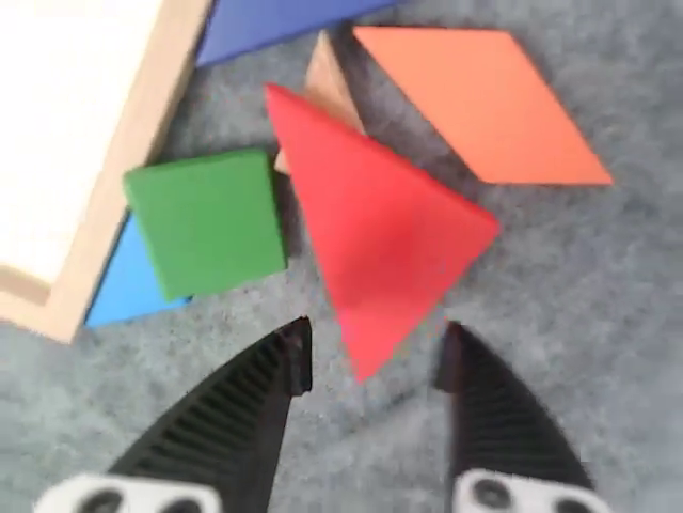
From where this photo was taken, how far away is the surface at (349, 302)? 13.7 centimetres.
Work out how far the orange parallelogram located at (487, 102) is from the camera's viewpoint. 11.9 centimetres.
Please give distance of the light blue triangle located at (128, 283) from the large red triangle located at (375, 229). 7.5 centimetres.
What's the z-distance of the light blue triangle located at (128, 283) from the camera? 14.3 centimetres.
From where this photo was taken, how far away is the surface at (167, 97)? 12.1 centimetres.
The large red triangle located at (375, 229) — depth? 12.8 centimetres.
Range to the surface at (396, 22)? 12.2 centimetres.
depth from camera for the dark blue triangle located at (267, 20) 11.3 centimetres.
